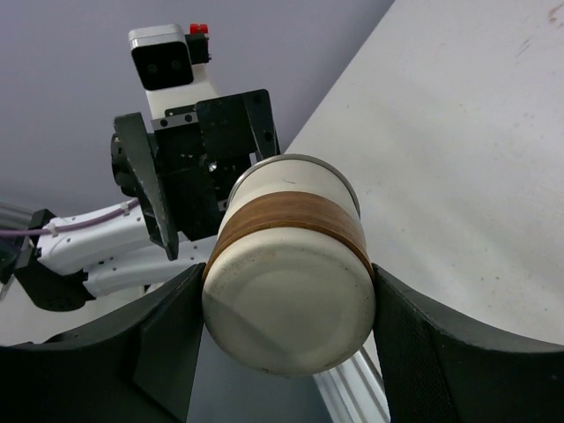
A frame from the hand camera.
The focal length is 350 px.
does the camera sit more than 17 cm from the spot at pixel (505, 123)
Yes.
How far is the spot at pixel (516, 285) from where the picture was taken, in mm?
Approx. 354 mm.
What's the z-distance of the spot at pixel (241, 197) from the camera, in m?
Approx. 0.14 m.
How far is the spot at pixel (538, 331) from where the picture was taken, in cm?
Approx. 33 cm.
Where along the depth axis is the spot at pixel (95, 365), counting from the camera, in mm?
Approx. 54 mm.
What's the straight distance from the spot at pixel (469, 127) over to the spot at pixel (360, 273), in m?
Approx. 0.42 m.
